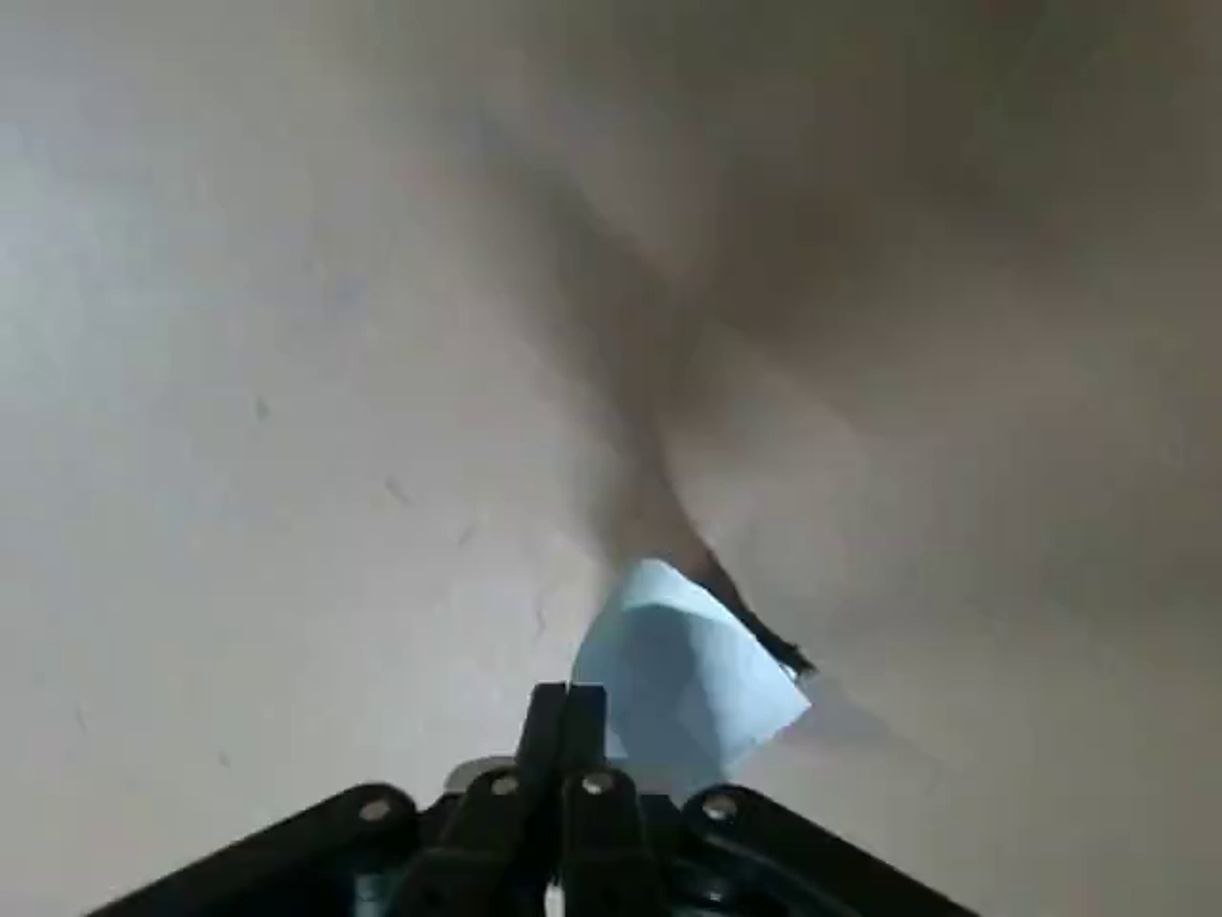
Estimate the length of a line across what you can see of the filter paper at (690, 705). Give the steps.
True span ~ 5.0 cm
Edge pixels: (598, 615), (744, 758)
Span in pixels = sqrt((744 - 598)**2 + (758 - 615)**2) = 204 px
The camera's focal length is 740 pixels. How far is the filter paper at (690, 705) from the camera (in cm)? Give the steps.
Depth = focal length * true span / span in pixels = 740 * 5.0 / 204 = 18.1 cm
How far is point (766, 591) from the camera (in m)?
0.17
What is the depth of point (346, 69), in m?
0.14
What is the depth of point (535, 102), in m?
0.14
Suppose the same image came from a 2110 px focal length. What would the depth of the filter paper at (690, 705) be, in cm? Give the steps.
Depth = focal length * true span / span in pixels = 2110 * 5.0 / 204 = 51.7 cm
